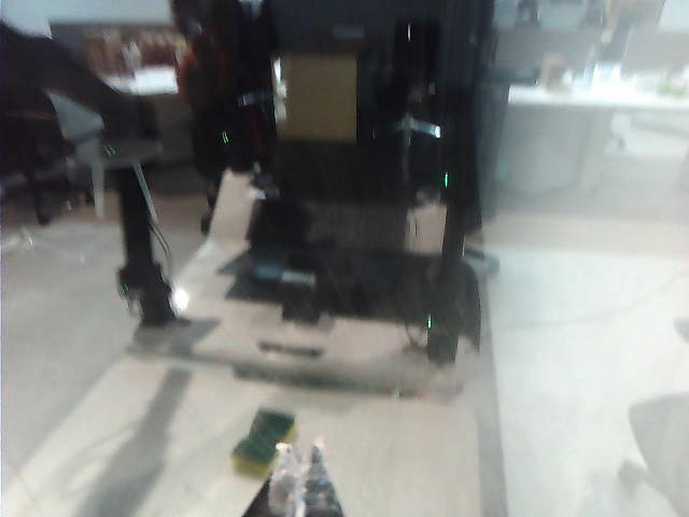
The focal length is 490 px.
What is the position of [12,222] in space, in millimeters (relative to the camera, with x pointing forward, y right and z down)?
(3203, -2206, -225)

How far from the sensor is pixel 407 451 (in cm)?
82.2

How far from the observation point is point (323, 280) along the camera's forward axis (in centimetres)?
105.4

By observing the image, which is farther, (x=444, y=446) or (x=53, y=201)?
(x=53, y=201)

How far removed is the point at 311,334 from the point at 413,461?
0.343 m

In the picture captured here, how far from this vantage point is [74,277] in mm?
2621

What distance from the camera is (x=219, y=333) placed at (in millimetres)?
1043

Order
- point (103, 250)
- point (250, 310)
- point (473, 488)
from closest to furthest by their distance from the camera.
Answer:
point (473, 488) → point (250, 310) → point (103, 250)

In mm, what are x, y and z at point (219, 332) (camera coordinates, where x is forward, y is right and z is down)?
(1047, -281, 161)

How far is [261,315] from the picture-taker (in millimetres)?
1095

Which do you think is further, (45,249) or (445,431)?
(45,249)

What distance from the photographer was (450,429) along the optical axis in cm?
86.5

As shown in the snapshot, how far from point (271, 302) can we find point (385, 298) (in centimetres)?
26.5

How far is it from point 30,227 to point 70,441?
2.838 metres

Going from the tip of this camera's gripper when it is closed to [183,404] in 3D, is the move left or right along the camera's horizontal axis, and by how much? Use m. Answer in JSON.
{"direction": "left", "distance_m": 0.301}

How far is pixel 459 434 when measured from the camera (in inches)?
33.69

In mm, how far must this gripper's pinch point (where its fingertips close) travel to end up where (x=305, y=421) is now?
824

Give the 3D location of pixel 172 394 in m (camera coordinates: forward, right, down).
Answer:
(0.929, -0.336, 0.260)

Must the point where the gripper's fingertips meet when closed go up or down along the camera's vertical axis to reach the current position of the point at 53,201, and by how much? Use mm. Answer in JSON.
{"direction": "up", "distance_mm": 424}

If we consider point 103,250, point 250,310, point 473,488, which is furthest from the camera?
point 103,250

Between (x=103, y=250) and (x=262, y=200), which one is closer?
(x=262, y=200)

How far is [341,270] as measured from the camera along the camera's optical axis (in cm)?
117.8

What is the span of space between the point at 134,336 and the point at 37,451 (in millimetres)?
281

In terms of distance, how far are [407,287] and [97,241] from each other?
99.07 inches

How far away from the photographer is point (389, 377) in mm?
939

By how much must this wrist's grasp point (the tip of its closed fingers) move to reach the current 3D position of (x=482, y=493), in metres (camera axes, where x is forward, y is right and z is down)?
(0.661, 0.212, 0.327)

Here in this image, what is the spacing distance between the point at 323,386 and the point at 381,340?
15.6cm
